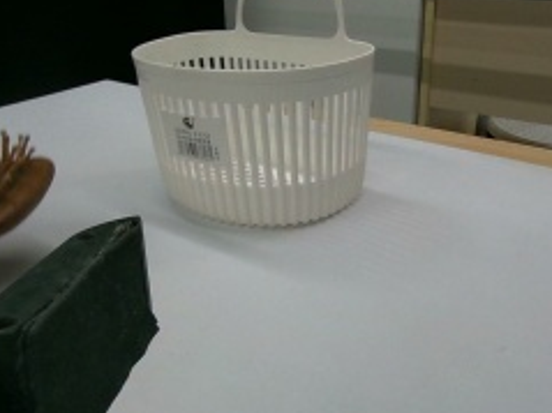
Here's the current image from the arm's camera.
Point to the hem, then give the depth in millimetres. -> The camera can't see the hem from here.
Locate the basket and estimate the distance from the camera (millimetres). -> column 255, row 139, 286 millimeters
